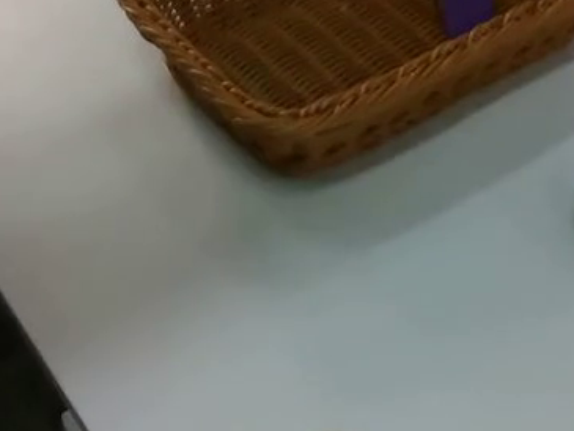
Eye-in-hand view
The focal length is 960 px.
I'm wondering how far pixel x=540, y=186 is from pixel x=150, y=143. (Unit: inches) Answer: 9.0 inches.
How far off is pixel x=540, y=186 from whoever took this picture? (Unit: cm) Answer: 54.2 centimeters.
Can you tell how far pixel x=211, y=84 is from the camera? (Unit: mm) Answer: 513 millimeters.
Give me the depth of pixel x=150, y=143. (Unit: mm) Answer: 577 millimeters.
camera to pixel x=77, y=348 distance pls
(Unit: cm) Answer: 47.4 centimeters.
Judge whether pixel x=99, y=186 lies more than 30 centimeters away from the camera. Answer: Yes.
